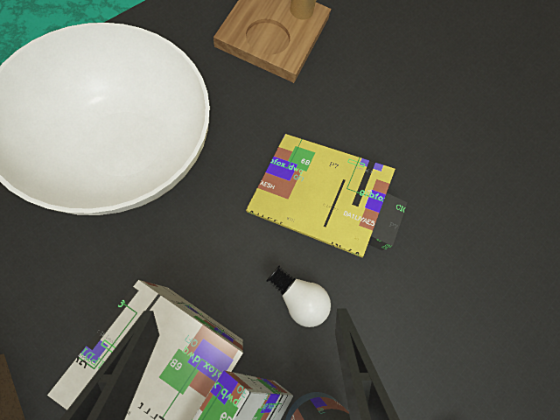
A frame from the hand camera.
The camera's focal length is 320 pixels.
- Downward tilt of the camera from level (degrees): 72°
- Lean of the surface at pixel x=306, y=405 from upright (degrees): 0°
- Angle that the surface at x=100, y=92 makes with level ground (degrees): 35°
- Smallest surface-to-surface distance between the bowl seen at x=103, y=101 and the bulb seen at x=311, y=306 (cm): 9.9 centimetres
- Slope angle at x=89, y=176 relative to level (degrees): 11°
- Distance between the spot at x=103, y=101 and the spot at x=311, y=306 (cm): 25.5 centimetres
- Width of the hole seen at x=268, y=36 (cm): 4.5 centimetres
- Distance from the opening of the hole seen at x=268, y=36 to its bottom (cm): 0.5 centimetres
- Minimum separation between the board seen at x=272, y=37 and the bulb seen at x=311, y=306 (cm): 18.9 centimetres
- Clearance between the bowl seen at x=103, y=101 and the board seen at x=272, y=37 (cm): 6.7 centimetres
